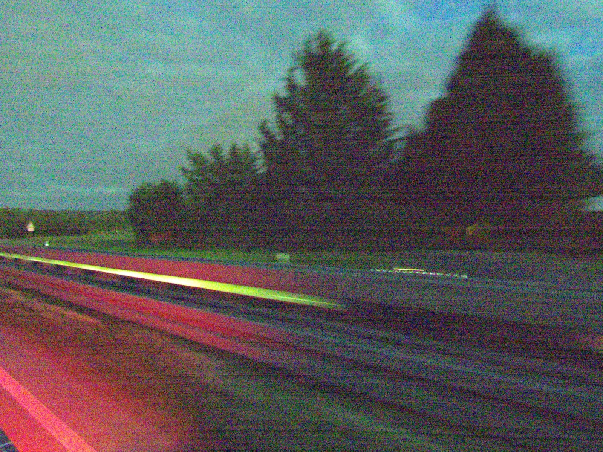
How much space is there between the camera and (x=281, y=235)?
27037mm

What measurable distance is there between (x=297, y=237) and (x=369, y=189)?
576cm

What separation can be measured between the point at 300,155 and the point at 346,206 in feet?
14.4

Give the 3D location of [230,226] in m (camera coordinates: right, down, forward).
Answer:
(-5.77, 0.08, 29.90)

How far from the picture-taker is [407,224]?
849 inches

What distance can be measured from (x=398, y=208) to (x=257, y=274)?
9.62m

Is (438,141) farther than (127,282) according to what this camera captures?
Yes

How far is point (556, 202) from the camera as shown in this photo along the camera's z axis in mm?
17564

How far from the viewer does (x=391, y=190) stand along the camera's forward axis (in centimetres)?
2281

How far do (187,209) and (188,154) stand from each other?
4685 mm

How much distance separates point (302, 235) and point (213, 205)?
35.1 feet

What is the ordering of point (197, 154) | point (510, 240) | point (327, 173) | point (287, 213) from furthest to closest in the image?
1. point (197, 154)
2. point (287, 213)
3. point (327, 173)
4. point (510, 240)

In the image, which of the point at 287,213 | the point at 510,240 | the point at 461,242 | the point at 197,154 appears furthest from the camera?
the point at 197,154

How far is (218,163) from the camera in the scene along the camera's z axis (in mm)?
32305

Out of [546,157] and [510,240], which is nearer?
[546,157]

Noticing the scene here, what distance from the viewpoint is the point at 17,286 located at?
24.8ft

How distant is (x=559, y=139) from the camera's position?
1710 centimetres

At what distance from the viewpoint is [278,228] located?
27.0 metres

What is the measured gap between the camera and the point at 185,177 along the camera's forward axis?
31.8 metres

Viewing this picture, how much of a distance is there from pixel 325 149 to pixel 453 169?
8.94 meters

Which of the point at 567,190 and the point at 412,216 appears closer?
the point at 567,190

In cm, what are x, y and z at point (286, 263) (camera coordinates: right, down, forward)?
(-79, 189, 1919)

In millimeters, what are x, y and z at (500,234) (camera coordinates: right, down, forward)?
(9626, 412, 19137)
